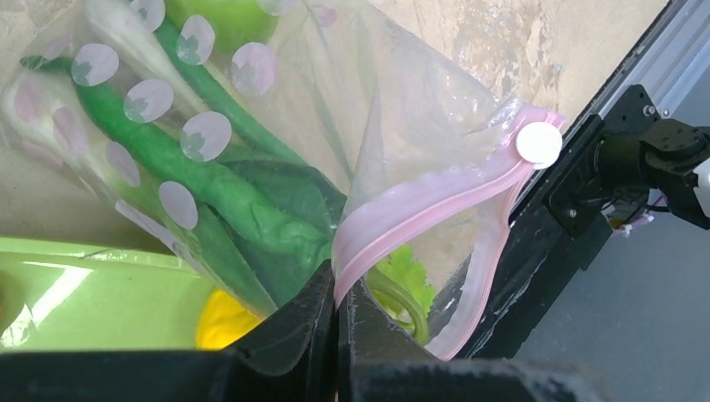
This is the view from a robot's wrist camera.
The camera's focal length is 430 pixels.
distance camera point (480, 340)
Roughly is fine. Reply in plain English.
I'd say 460 mm.
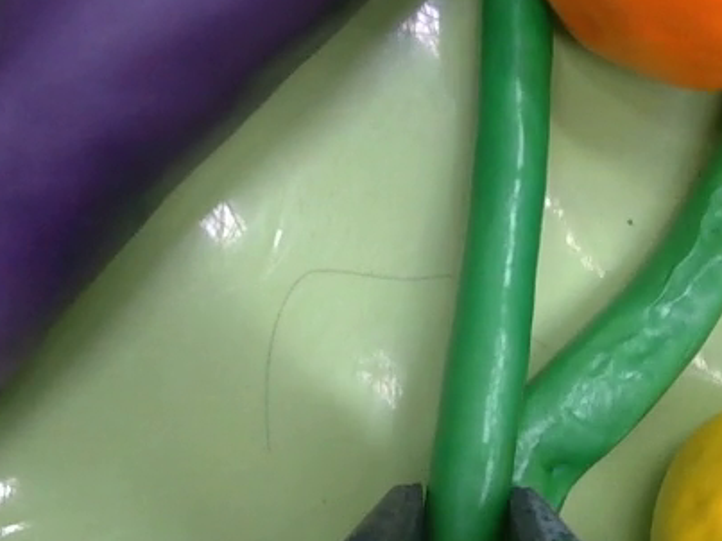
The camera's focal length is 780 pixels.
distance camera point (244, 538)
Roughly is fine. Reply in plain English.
I'd say 158 mm.
